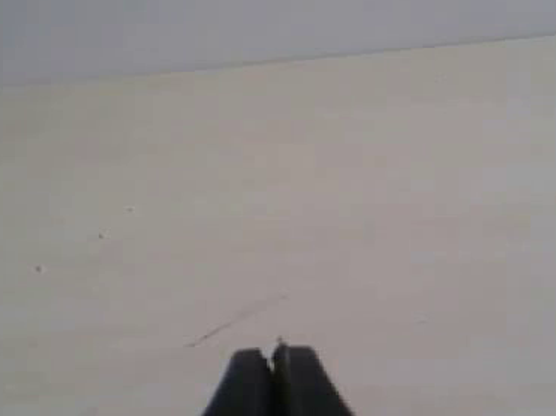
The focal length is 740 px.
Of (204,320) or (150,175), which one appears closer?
(204,320)

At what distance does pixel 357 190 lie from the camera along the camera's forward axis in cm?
49.5

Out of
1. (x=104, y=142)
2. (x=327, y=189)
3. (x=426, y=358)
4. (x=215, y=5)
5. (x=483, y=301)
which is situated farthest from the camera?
(x=215, y=5)

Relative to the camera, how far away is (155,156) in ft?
1.79

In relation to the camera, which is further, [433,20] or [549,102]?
[433,20]

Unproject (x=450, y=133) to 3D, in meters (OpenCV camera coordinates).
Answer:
(0.128, -0.055, 0.552)

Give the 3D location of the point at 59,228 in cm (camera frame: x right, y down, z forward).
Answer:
(-14.2, 1.3, 47.5)

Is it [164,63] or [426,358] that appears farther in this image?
[164,63]

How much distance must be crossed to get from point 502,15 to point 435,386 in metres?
0.44

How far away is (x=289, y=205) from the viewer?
1.587 ft

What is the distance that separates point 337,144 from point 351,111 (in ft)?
0.17

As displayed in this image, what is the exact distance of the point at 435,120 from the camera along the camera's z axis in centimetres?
57.1

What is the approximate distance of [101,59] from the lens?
0.65m

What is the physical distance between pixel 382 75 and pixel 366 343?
1.065 feet

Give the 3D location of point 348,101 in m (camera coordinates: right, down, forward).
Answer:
(0.058, -0.088, 0.604)

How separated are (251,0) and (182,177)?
204mm

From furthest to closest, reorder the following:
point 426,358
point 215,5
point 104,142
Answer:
point 215,5 > point 104,142 > point 426,358

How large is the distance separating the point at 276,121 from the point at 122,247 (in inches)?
7.23

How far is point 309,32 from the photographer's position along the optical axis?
2.174 ft

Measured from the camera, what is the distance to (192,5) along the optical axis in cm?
63.3

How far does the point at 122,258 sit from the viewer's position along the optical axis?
445 mm

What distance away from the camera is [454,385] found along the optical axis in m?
0.35

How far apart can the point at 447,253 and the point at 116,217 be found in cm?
21.2
